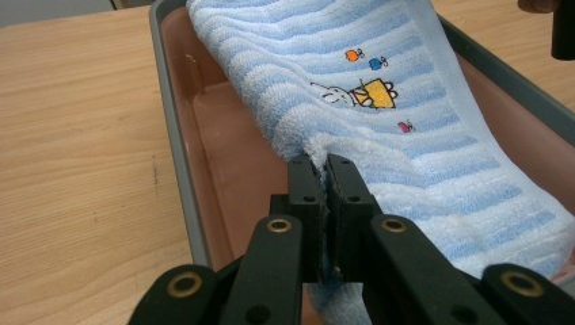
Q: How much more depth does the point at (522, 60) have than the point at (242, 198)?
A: About 12.5 centimetres
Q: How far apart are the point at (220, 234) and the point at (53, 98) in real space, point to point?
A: About 22.8 centimetres
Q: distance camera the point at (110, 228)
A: About 19.8 centimetres
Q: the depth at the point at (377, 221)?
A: About 7.1 centimetres
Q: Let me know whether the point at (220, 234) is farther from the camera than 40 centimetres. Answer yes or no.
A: No
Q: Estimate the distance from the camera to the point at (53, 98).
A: About 27.5 centimetres
